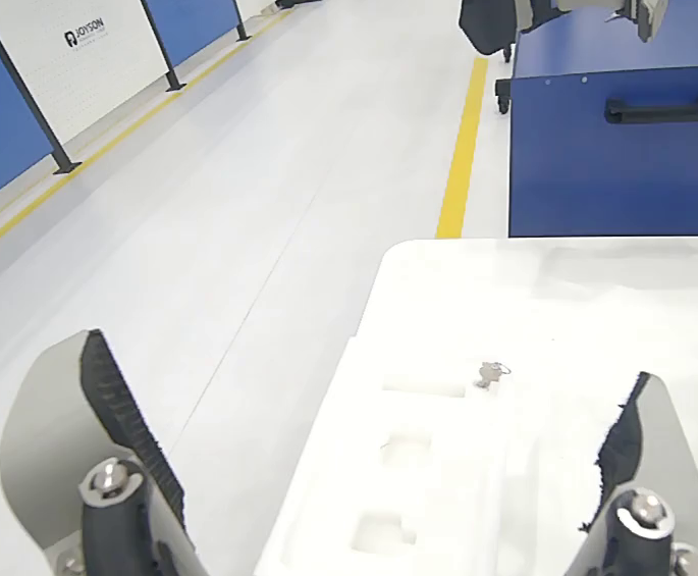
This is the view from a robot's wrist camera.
<question>Tell me the distance from the viewpoint to the blue cabinet at x=653, y=131.
1. 1085 millimeters
2. 695 millimeters</question>
<answer>2. 695 millimeters</answer>
<question>If I'm looking through this camera, how far away is pixel x=420, y=500?
1. 221 millimeters
2. 428 millimeters
3. 1596 millimeters
4. 826 millimeters</question>
<answer>2. 428 millimeters</answer>
<question>I want to know how far the blue cabinet at x=653, y=131 is from the key at x=490, y=375.
1. 1007 millimeters
2. 465 millimeters</question>
<answer>2. 465 millimeters</answer>
<question>How far away does the key at x=490, y=375 sit from the point where this was shot?
1. 754 millimeters
2. 520 millimeters
3. 358 millimeters</question>
<answer>2. 520 millimeters</answer>
